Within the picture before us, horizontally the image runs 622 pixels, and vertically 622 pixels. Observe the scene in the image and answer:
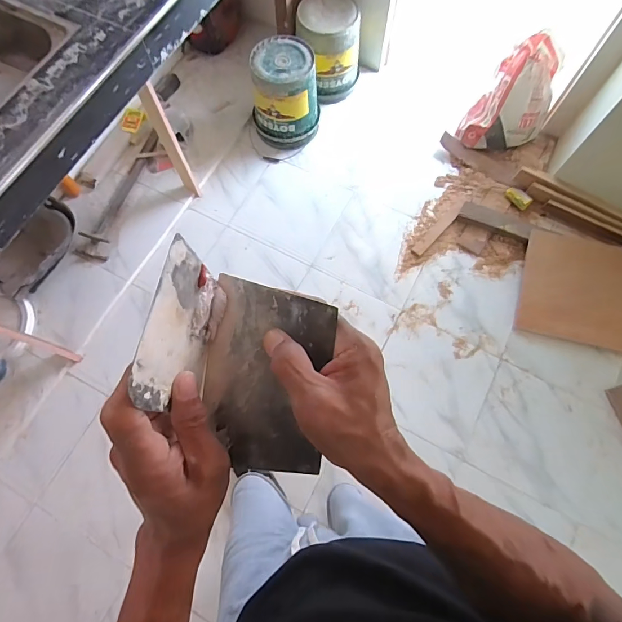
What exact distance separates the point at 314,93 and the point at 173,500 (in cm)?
159.5

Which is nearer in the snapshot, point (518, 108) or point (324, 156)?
point (518, 108)

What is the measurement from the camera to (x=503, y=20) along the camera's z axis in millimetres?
1392

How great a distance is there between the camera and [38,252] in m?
1.457

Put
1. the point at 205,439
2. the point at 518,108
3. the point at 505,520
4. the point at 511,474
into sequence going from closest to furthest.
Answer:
the point at 205,439 < the point at 505,520 < the point at 511,474 < the point at 518,108

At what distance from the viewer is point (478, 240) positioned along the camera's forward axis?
1.468m

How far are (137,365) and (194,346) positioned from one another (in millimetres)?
62

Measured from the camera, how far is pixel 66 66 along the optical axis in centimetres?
90.3

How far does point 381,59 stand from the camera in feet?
5.505

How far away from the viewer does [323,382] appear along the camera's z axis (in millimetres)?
241

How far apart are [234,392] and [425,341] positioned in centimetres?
121.1

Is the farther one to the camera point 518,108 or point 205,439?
point 518,108

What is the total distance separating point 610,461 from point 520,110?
1.227 meters

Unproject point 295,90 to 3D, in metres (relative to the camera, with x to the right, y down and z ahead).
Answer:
(-0.055, -0.789, 1.409)

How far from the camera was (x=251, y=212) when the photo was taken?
156.9 centimetres

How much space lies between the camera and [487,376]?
135.6 cm

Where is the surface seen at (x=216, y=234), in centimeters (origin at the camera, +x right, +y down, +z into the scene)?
(-37.2, -30.3, 155.3)

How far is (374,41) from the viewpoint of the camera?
5.363 ft

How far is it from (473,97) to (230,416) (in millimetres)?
1778

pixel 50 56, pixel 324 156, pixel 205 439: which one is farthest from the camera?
pixel 324 156

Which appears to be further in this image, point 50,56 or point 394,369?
point 394,369

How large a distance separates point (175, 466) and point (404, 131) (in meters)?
1.715

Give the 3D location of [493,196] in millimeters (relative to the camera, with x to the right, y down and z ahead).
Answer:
(697, -435, 1500)
